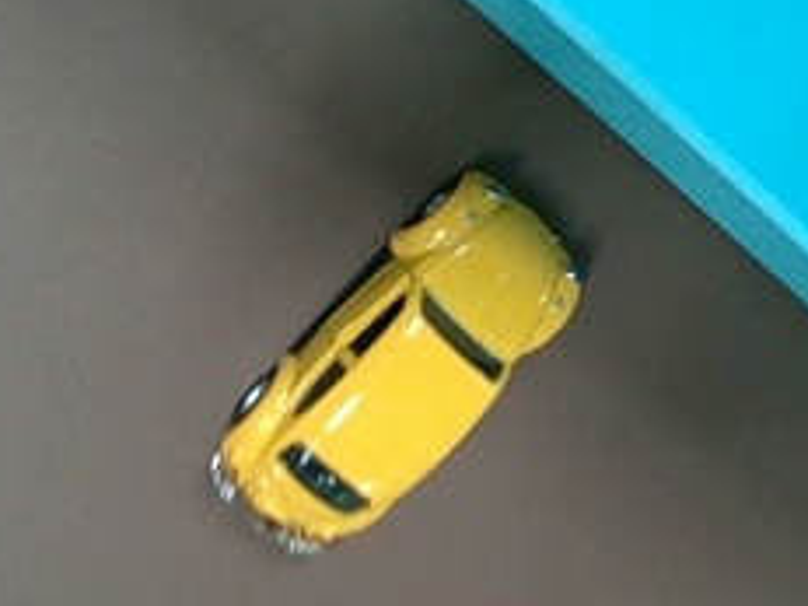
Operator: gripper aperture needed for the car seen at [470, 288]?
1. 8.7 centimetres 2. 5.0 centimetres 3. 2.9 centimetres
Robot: 2. 5.0 centimetres
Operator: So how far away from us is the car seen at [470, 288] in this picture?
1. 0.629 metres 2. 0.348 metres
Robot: 2. 0.348 metres
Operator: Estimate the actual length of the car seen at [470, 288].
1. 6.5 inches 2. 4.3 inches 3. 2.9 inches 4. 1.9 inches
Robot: 2. 4.3 inches
